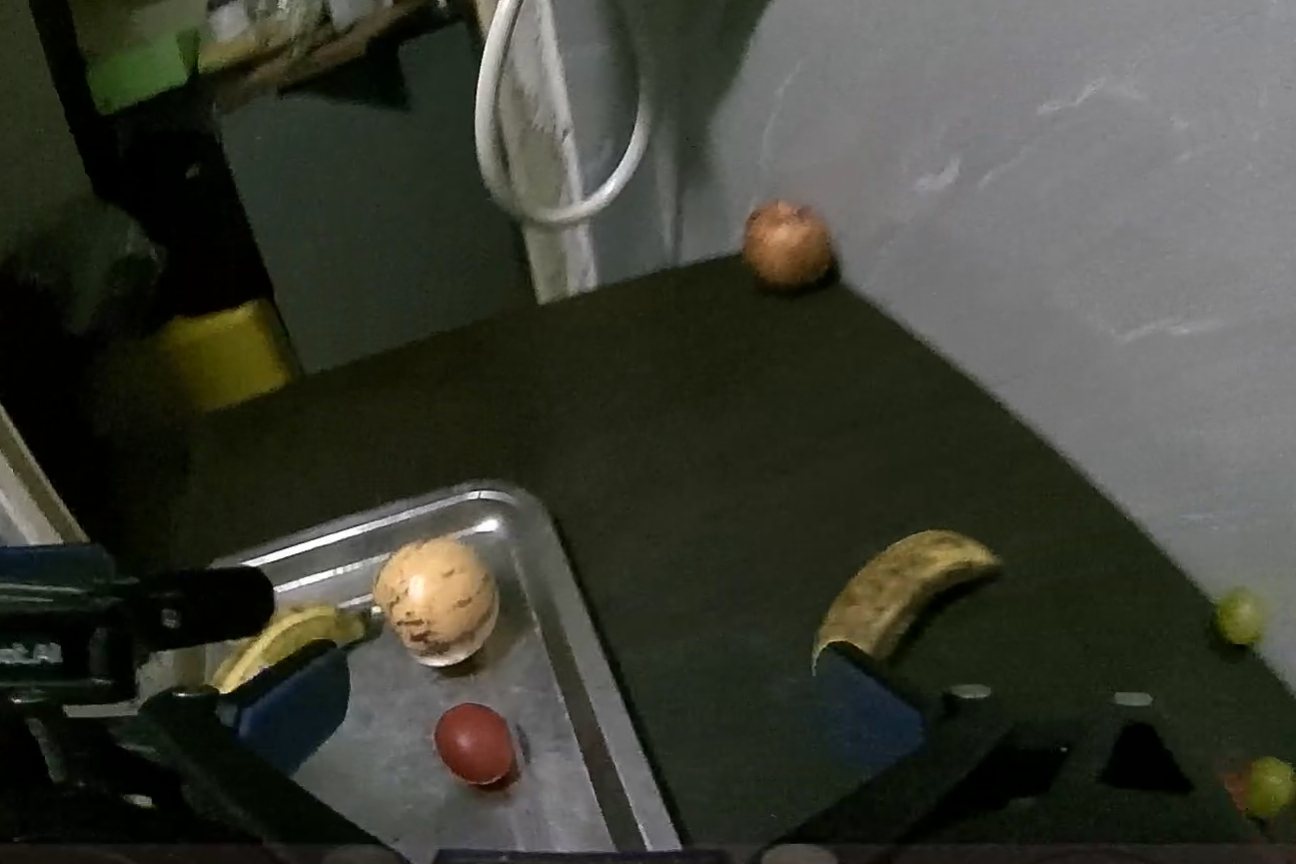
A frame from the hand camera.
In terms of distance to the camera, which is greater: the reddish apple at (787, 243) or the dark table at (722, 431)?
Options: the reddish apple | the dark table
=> the reddish apple
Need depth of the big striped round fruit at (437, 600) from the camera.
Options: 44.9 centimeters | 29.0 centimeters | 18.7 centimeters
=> 29.0 centimeters
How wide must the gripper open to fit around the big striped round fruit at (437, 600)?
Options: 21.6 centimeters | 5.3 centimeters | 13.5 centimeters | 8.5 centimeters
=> 5.3 centimeters
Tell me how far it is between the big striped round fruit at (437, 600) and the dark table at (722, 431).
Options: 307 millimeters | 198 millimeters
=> 198 millimeters
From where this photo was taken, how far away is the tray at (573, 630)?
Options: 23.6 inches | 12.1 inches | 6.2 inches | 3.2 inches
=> 12.1 inches
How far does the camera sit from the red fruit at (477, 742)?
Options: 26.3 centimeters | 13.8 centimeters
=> 26.3 centimeters
